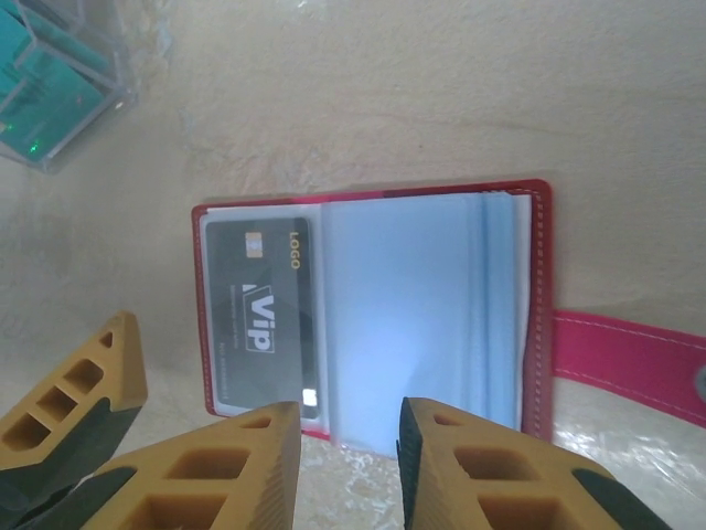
Question: Would the gripper have to move left or right to meet the grey credit card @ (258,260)?
Answer: left

Question: How far ahead along the tool axis is the grey credit card from the TCP?
Answer: 0.101 m

